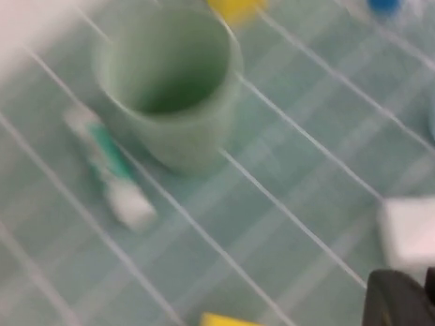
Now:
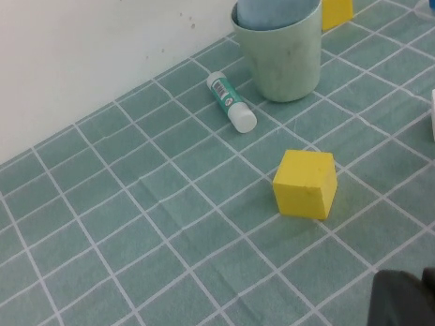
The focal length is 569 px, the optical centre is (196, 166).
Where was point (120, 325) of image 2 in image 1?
out of view
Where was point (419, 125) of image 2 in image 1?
[365, 235]
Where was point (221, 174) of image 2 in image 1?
[113, 303]
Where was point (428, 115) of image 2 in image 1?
[375, 218]
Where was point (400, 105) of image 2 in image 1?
[340, 195]
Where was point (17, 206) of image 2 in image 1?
out of view
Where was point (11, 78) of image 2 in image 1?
out of view
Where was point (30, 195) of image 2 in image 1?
out of view
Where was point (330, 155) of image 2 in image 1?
out of view
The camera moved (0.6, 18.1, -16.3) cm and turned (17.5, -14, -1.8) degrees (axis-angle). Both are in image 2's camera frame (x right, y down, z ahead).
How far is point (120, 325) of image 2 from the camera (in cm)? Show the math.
Same point in image 1: out of view, so can't triangulate
Depth: about 39.5 cm
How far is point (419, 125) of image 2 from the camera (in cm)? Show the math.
Same point in image 1: (365, 235)
Lens distortion: small
With the camera's turn undone = (365, 235) rotated by (-17.5, 14, 1.8) degrees = (554, 455)
Disparity in y = 455 - 125 = 330 px
Pixels from centre = 455 - 166 = 289 px
Depth = (focal length * move down - pixels from centre * move ahead) / disparity = (569 * 18.1 - 289 * (-16.3)) / 330 = (10298.9 - (-4710.7)) / 330 = 15009.6 / 330 = 45.5 cm
